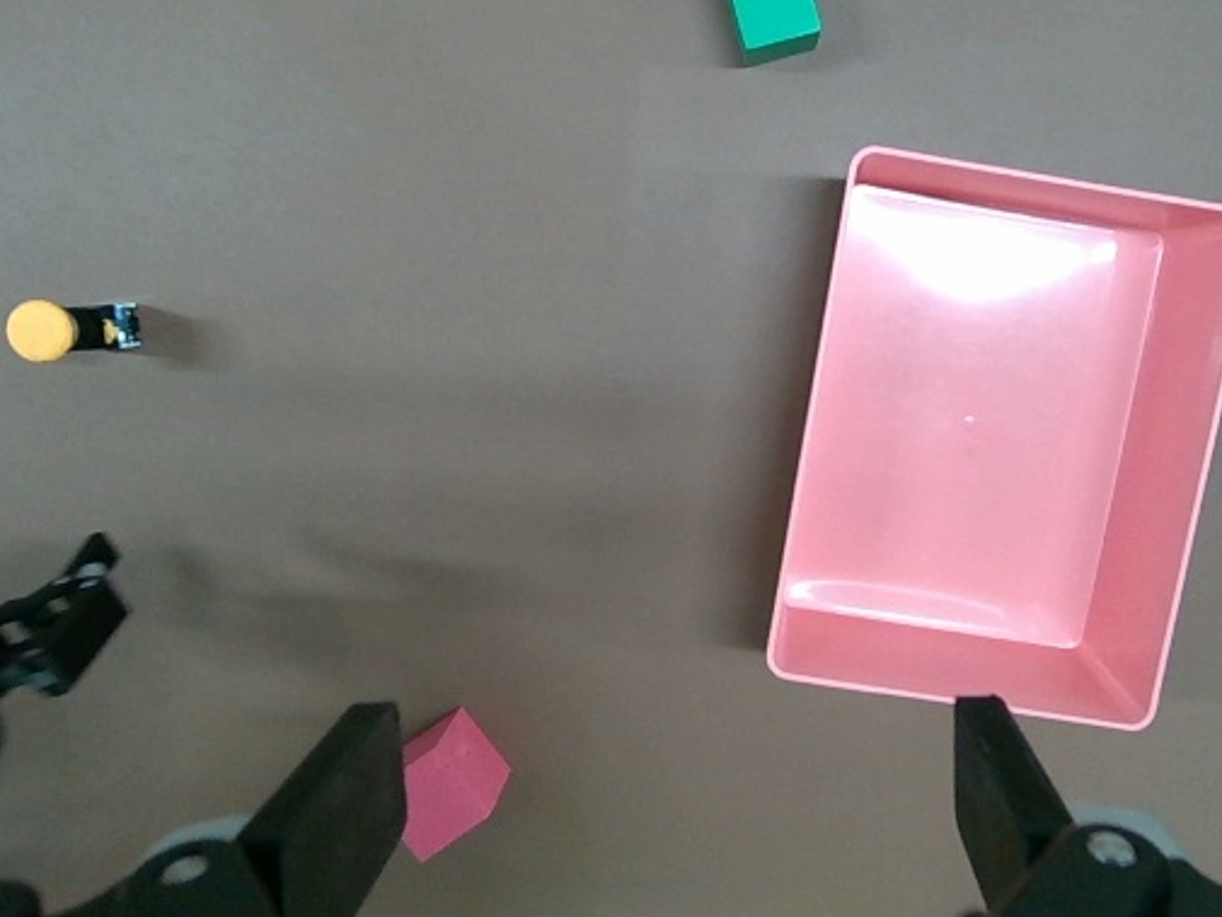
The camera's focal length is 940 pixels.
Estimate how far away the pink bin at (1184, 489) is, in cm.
58.5
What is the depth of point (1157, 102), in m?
0.620
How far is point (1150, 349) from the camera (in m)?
0.630
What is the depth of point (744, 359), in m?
0.642
